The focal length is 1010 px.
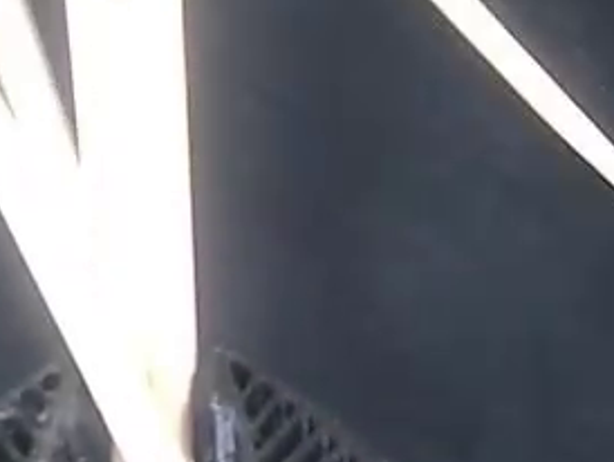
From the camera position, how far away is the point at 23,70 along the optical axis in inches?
6.79

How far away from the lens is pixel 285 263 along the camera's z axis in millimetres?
193

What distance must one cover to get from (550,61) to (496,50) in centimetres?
1.2

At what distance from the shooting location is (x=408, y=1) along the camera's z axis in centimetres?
19.4

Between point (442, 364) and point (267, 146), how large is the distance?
5.6 cm

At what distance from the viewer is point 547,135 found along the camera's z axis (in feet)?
0.67

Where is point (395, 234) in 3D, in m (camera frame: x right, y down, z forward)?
(0.017, 0.001, 0.198)

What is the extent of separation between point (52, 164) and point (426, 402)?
0.09 meters

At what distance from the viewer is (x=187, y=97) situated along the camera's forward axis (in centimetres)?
18.4

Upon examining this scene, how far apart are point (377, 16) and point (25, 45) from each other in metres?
0.07

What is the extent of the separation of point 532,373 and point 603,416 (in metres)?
0.02

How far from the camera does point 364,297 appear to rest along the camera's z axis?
198mm

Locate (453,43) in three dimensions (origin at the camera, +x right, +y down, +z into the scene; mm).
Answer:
(28, -36, 197)

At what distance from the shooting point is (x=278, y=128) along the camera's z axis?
18.9 cm

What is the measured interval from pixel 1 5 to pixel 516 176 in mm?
103

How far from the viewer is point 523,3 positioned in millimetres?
200

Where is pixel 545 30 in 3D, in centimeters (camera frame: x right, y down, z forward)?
(4.6, -3.9, 20.2)

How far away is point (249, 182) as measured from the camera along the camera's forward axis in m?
0.19
